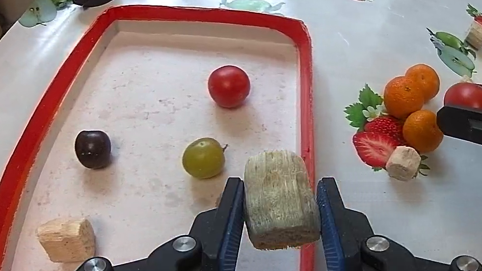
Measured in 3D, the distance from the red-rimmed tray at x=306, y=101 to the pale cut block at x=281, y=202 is 5 in.
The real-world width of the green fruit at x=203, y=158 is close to 1 in.
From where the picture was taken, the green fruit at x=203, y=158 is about 7 in away.
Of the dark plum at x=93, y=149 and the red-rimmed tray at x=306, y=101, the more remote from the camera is the red-rimmed tray.
